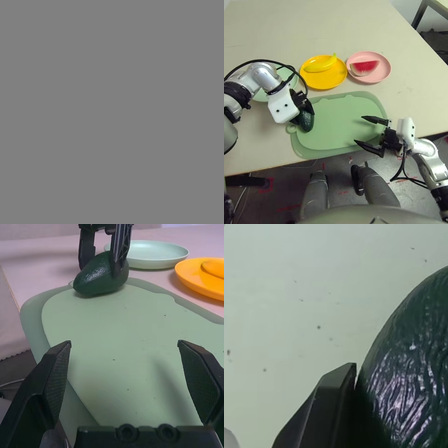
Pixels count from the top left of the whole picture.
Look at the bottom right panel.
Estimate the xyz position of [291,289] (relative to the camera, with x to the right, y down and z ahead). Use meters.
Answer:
(-0.021, -0.022, 0.178)

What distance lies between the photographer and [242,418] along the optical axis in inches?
7.67

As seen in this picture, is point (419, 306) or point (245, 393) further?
point (245, 393)

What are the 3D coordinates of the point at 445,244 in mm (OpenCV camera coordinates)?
(45, -38, 143)

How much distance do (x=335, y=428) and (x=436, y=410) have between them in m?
0.026

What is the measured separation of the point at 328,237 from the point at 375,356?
0.272 feet

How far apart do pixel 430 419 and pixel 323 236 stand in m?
0.109

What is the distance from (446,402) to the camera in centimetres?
8.9

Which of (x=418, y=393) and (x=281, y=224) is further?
(x=281, y=224)

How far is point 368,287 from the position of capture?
16.0cm

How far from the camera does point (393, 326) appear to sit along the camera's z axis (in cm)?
10.4

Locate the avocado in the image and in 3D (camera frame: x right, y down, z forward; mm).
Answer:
(433, 404), at (25, 18, 89)

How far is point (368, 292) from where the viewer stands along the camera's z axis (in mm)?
160

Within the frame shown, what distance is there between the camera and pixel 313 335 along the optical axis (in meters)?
0.174

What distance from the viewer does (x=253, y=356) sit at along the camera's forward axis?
19.0cm

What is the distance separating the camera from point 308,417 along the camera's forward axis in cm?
9.1

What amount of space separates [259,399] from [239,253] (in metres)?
0.074
